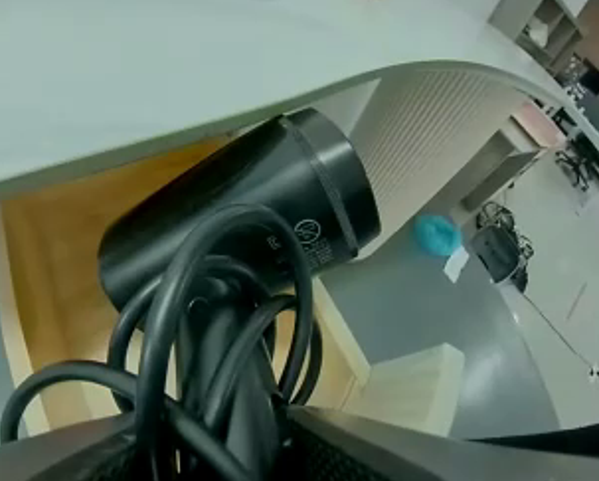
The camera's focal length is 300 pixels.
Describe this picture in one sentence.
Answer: A black hair dryer with a looped cord is seen close up at an open wooden drawer beneath a pale tabletop, with a grey floor and scattered items in the background.
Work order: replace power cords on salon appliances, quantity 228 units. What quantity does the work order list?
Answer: 228 units
Please tell me whether the spot at pixel (388, 137) or the open wooden drawer at (52, 319) is farther from the camera.
Answer: spot at pixel (388, 137)
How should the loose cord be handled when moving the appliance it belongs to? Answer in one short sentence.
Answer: Keep the cord gathered so it doesn't snag on the drawer or the gripper.
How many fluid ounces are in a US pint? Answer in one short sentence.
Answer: A US pint contains 16 US fluid ounces.
Could you work out the distance between the open wooden drawer at (52, 319) and the spot at pixel (370, 141)? In millimetres, please.
Answer: 695
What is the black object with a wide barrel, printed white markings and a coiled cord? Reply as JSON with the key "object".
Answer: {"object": "hair dryer"}
